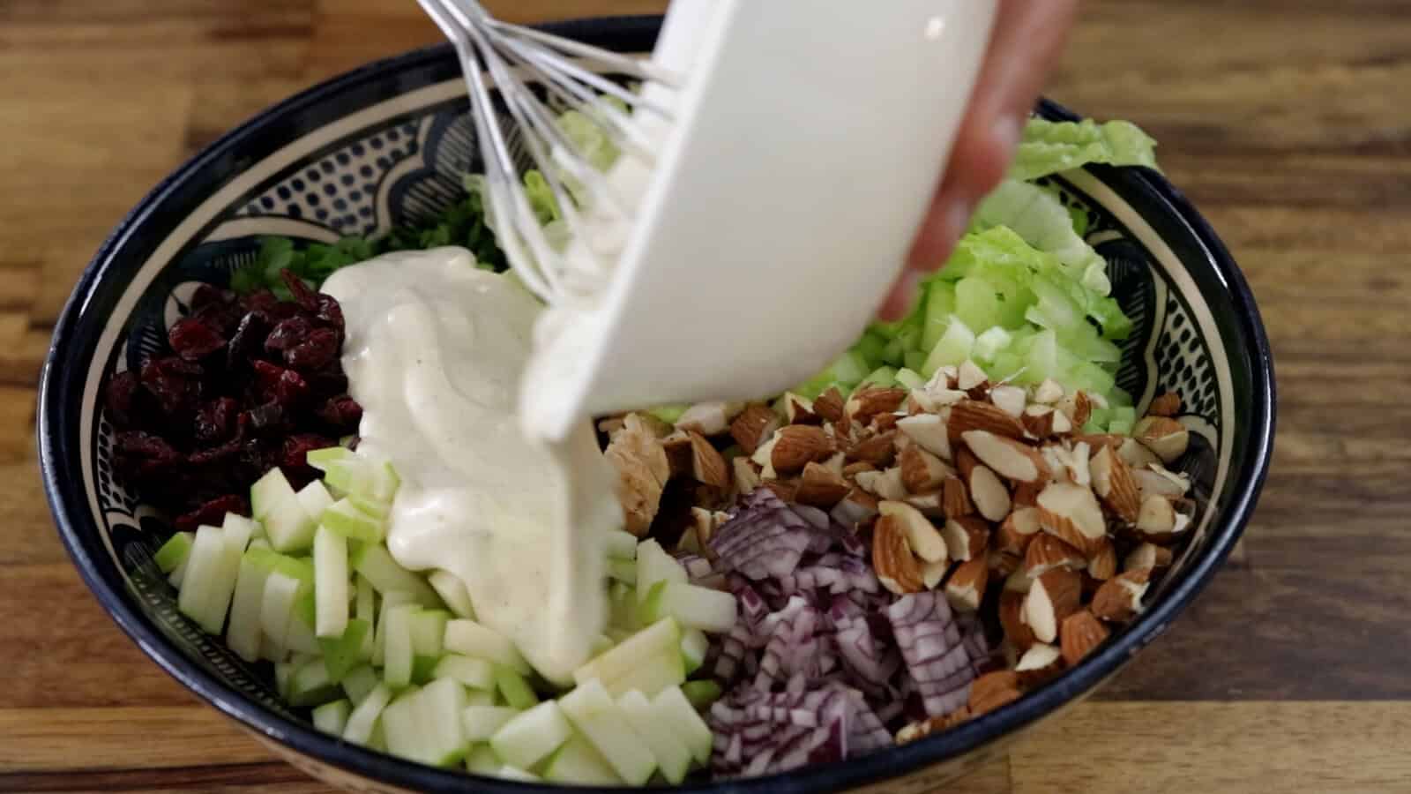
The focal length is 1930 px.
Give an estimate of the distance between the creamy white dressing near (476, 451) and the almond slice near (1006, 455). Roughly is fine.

Approx. 13 centimeters.

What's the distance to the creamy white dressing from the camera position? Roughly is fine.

Approx. 47 centimeters.

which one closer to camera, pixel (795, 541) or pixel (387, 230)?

Pixel (795, 541).

